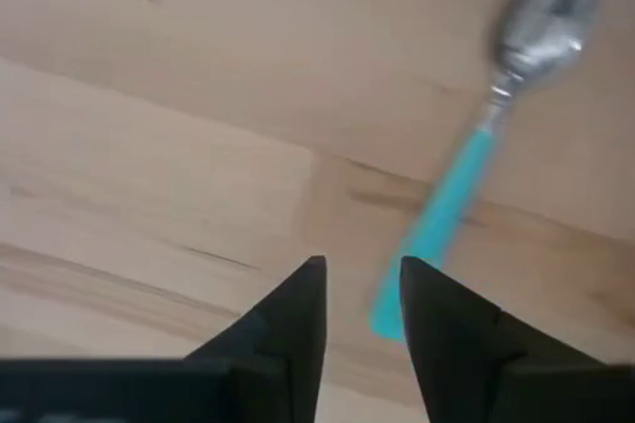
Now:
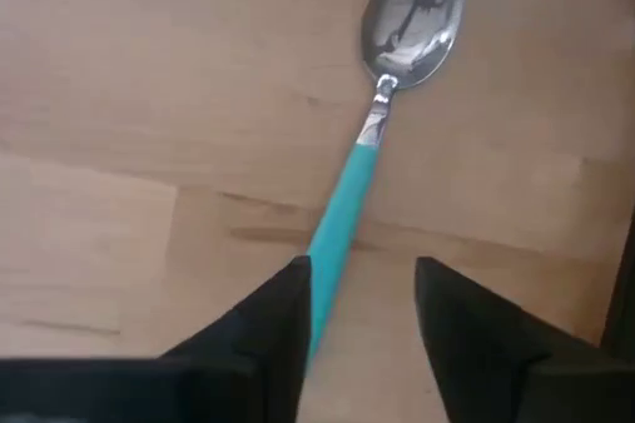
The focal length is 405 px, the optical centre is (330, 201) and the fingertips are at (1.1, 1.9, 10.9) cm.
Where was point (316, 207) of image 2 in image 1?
[431, 181]
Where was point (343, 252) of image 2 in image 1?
[447, 228]
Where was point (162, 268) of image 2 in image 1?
[295, 219]
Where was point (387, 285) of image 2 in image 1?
[486, 257]
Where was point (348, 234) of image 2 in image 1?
[453, 214]
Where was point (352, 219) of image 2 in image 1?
[458, 202]
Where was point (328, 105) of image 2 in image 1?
[456, 95]
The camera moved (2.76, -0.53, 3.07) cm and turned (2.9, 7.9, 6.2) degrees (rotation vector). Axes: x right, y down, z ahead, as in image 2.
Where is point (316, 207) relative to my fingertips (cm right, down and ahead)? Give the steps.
Match in image 1: (431, 181)
Lens distortion: small
Without the rotation = (431, 181) rotated by (-2.9, -7.9, -6.2) degrees = (372, 194)
Parallax in x = 372 − 316 = 56 px
Pixels from centre = 372 − 330 = 42 px
Depth = (focal length × move right − pixels from centre × move ahead) ÷ parallax = (405 × 2.76 − 42 × 3.07) ÷ 56 = (1117.8 − 128.94) ÷ 56 = 988.86 ÷ 56 = 17.7 cm
Right of the camera = (x − centre x) × depth ÷ focal length = (316 − 330) × 17.7 ÷ 405 = -0.6 cm
Down from the camera = (y − centre y) × depth ÷ focal length = (207 − 201) × 17.7 ÷ 405 = 0.3 cm
From the fingertips = (right, down, depth) − fingertips = (-0.6, 0.3, 17.7) − (1.1, 1.9, 10.9) = (-1.7, -1.6, 6.8) cm
Between the fingers? no
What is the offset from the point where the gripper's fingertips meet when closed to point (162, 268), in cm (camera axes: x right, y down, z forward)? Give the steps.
Match in image 1: (295, 219)
Lens distortion: small
Without the rotation = (295, 219) rotated by (-2.9, -7.9, -6.2) degrees = (241, 247)
Parallax in x = 241 − 162 = 79 px
Pixels from centre = 241 − 330 = -89 px
Depth = (focal length × move right − pixels from centre × move ahead) ÷ parallax = (405 × 2.76 − (-89) × 3.07) ÷ 79 = (1117.8 − (-273.23)) ÷ 79 = 1391.03 ÷ 79 = 17.6 cm
Right of the camera = (x − centre x) × depth ÷ focal length = (162 − 330) × 17.6 ÷ 405 = -7.3 cm
Down from the camera = (y − centre y) × depth ÷ focal length = (268 − 201) × 17.6 ÷ 405 = 2.9 cm
From the fingertips = (right, down, depth) − fingertips = (-7.3, 2.9, 17.6) − (1.1, 1.9, 10.9) = (-8.4, 1.0, 6.7) cm
Between the fingers? no
